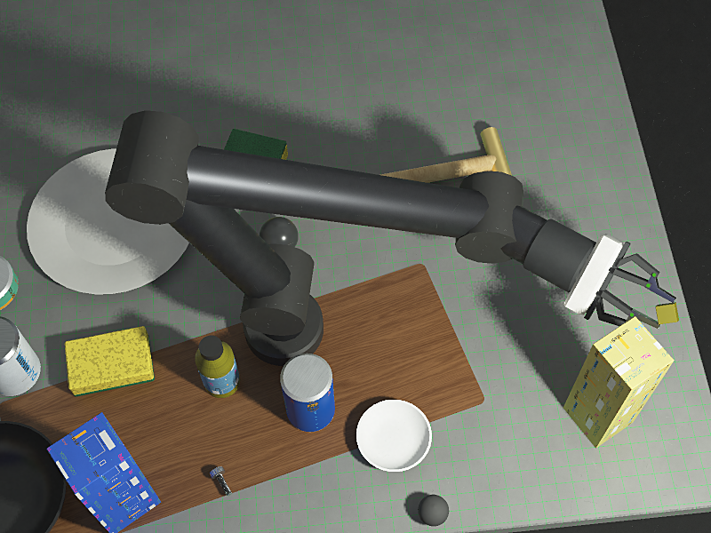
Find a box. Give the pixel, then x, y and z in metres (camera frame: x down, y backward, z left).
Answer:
(103, 474), at (0.236, -1.187, 0.285)

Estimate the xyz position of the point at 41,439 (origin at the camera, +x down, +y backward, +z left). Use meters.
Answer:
(0.226, -1.370, 0.411)

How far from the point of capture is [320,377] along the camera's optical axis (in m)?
1.318

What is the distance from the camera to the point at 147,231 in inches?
61.33

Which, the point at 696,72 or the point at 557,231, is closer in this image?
the point at 557,231

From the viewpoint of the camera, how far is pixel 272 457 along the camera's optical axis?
1397mm

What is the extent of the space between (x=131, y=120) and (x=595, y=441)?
0.726m

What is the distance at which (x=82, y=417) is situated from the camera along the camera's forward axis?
1426 millimetres

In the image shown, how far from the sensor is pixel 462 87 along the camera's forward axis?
5.515ft

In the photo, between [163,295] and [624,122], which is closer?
[163,295]

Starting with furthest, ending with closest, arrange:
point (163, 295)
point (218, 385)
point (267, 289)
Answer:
point (163, 295), point (218, 385), point (267, 289)

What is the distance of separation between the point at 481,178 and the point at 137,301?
525 mm

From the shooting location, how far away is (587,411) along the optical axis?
4.448 ft

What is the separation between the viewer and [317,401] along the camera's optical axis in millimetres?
1315

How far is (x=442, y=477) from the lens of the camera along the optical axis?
1.382 meters

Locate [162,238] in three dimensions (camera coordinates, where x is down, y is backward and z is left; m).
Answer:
(-0.041, -1.549, 0.286)

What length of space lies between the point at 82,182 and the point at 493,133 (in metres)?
0.632

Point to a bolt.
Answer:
[218, 475]

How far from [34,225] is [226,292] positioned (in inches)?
12.14
